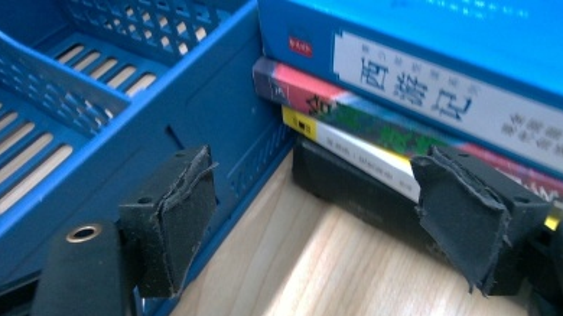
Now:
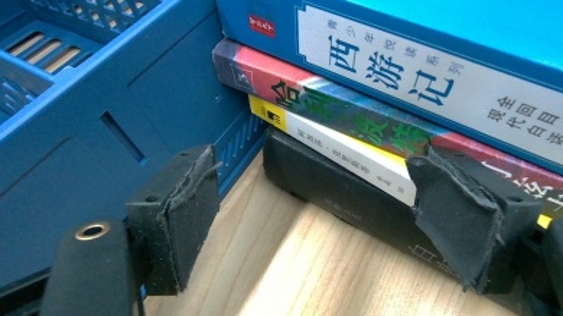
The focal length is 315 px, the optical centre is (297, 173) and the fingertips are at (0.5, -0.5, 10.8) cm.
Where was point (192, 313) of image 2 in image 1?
[228, 303]
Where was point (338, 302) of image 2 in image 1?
[361, 295]
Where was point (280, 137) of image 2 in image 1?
[310, 145]
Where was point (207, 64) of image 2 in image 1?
[247, 79]
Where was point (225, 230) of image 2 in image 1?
[256, 228]
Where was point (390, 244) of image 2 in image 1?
[408, 244]
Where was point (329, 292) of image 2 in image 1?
[353, 286]
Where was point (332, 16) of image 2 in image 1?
[365, 42]
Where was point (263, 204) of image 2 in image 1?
[290, 205]
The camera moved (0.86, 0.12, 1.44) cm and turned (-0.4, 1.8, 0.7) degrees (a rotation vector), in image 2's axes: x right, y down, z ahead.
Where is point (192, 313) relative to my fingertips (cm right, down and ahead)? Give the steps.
Match in image 1: (228, 303)
Lens distortion: small
Without the rotation = (228, 303) rotated by (0.4, -1.8, -0.7) degrees = (219, 302)
Parallax in x = 219 - 192 = 27 px
Pixels from centre = 219 - 297 = -78 px
Depth = (focal length · move right - pixels from centre · move ahead) / parallax = (315 · 0.86 - (-78) · 1.44) / 27 = (270.9 - (-112.32)) / 27 = 383.22 / 27 = 14.2 cm
Right of the camera = (x - centre x) · depth / focal length = (192 - 297) · 14.2 / 315 = -4.7 cm
Down from the camera = (y - centre y) · depth / focal length = (313 - 173) · 14.2 / 315 = 6.3 cm
From the fingertips = (right, down, depth) - fingertips = (-4.7, 6.3, 14.2) - (0.5, -0.5, 10.8) = (-5.2, 6.8, 3.4) cm
Would the fingertips close on that exact spot? no
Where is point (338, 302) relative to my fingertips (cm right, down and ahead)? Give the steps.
Match in image 1: (361, 295)
Lens distortion: small
Without the rotation = (361, 295) rotated by (0.4, -1.8, -0.7) degrees = (352, 291)
Parallax in x = 352 - 338 = 14 px
Pixels from centre = 352 - 297 = 55 px
Depth = (focal length · move right - pixels from centre · move ahead) / parallax = (315 · 0.86 - 55 · 1.44) / 14 = (270.9 - 79.2) / 14 = 191.7 / 14 = 13.7 cm
Right of the camera = (x - centre x) · depth / focal length = (338 - 297) · 13.7 / 315 = 1.8 cm
Down from the camera = (y - centre y) · depth / focal length = (302 - 173) · 13.7 / 315 = 5.6 cm
From the fingertips = (right, down, depth) - fingertips = (1.8, 5.6, 13.7) - (0.5, -0.5, 10.8) = (1.3, 6.1, 2.9) cm
Would the fingertips close on that exact spot? no
